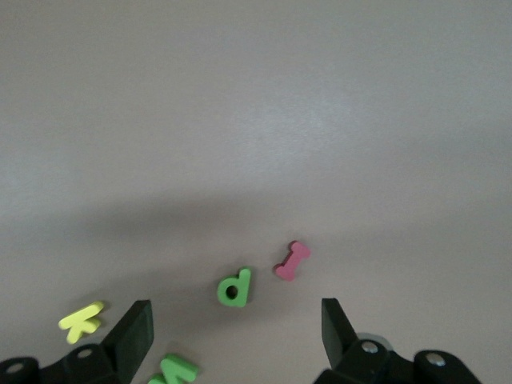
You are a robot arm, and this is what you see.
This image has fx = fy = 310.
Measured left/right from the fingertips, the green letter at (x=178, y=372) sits 0.054 meters to the left.
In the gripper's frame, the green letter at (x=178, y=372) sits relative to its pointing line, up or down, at 0.098 meters down.
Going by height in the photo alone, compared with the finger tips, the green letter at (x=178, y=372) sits lower.
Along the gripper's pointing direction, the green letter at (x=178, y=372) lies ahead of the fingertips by 0.079 meters.
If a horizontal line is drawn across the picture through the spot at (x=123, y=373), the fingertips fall above it.
